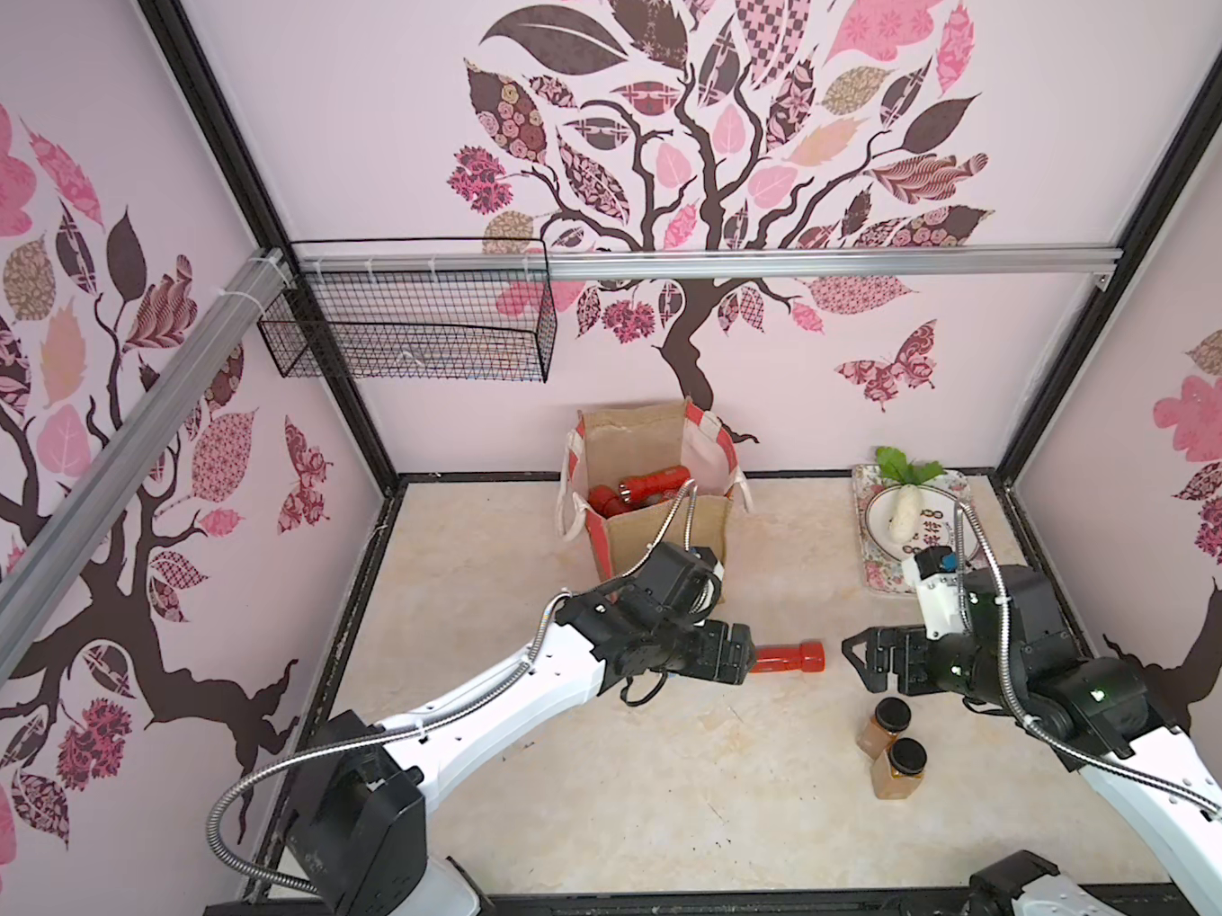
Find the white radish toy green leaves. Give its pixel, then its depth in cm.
(910, 477), 119.1 cm
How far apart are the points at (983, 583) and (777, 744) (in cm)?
44.8
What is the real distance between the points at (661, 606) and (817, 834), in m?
0.43
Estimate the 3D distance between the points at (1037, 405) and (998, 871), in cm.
80.4
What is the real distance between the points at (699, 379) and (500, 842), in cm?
77.9
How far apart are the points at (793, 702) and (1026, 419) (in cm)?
68.6
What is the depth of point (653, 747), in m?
0.91
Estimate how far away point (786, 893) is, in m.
0.79
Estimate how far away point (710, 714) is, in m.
0.94
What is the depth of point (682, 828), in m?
0.84
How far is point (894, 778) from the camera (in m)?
0.80
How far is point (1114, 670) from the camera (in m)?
0.50
